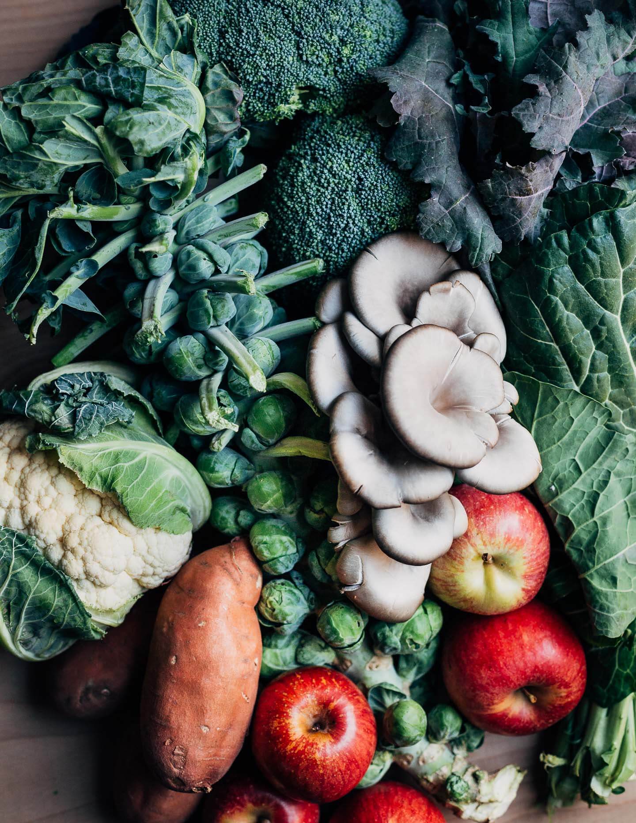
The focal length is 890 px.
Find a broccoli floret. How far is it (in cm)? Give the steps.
Location: (335, 195)
Endpoints: (294, 292), (373, 122)
Apparent size = √((373 − 294)² + (292 − 122)²) = 187 px
Physical size ≈ 10.5 cm
Depth = focal length × physical size / apparent size = 890 × 10.5 / 187 = 50.0 cm
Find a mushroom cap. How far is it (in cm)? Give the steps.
Location: (441, 397)
Endpoints: (411, 329), (472, 464)
Apparent size = √((472 − 411)² + (464 − 329)²) = 148 px
Physical size ≈ 7.5 cm
Depth = focal length × physical size / apparent size = 890 × 7.5 / 148 = 45.1 cm
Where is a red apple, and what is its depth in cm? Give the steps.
Location: (514, 669)
Endpoints: (442, 666), (585, 671)
Apparent size = √((585 − 442)² + (671 − 666)²) = 143 px
Physical size ≈ 8.4 cm
Depth = focal length × physical size / apparent size = 890 × 8.4 / 143 = 52.3 cm
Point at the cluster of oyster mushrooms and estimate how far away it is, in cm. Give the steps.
Location: (410, 414)
Endpoints: (403, 618), (416, 236)
Apparent size = √((416 − 403)² + (618 − 236)²) = 382 px
Physical size ≈ 20.2 cm
Depth = focal length × physical size / apparent size = 890 × 20.2 / 382 = 47.1 cm
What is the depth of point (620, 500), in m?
0.51
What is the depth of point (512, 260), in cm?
51.5
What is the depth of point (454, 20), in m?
0.52
